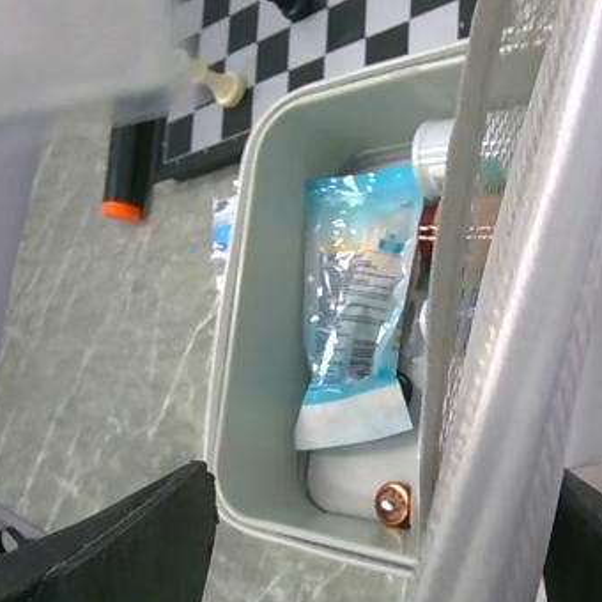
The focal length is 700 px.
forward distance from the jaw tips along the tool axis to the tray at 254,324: 8.6 inches.
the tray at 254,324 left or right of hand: Left.
